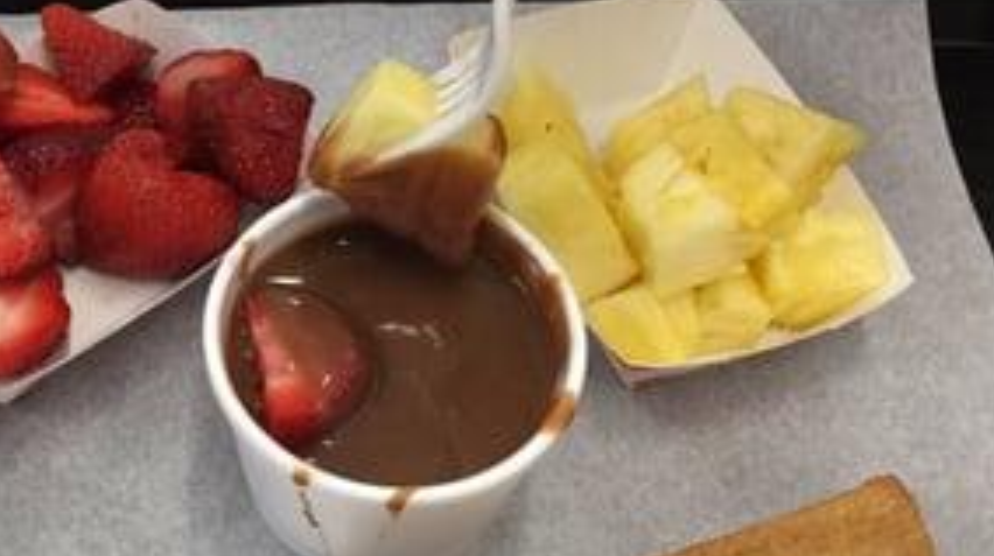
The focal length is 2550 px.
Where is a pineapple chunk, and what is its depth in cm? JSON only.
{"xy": [411, 180], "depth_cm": 56.1}
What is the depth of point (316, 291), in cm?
56.6
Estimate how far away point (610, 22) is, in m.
0.64
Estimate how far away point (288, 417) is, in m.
0.54
